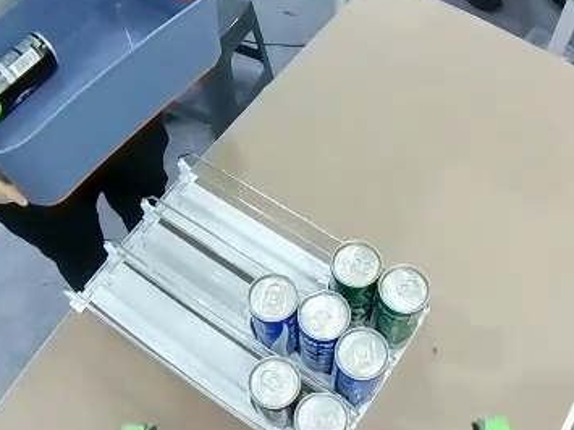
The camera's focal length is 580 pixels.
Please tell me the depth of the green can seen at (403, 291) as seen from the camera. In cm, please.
56.8 centimetres

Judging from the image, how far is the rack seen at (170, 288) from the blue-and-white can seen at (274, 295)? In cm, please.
20.2 centimetres

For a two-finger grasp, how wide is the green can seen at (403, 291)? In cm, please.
4.8 centimetres

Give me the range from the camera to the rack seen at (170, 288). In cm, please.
71.2 centimetres

